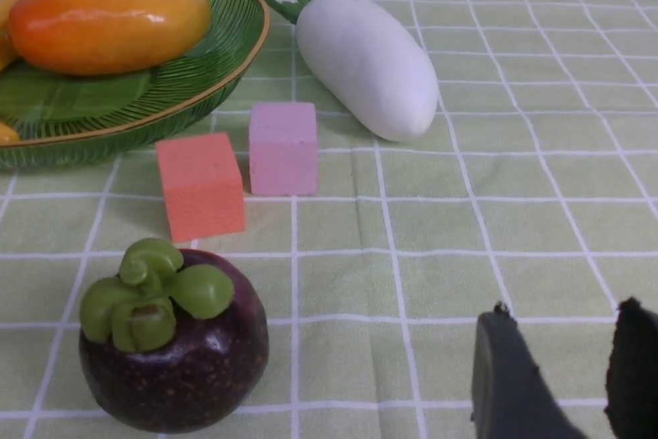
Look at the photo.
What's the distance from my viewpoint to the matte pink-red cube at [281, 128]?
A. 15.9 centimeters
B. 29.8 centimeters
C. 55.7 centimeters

B

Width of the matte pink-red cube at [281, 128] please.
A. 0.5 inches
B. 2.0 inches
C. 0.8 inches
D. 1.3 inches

D

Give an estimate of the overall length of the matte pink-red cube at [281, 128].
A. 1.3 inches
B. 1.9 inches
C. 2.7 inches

B

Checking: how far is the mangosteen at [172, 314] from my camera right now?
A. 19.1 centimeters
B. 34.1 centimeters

A

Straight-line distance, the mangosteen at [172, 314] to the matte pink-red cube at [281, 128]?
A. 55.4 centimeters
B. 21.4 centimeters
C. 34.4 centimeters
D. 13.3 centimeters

D

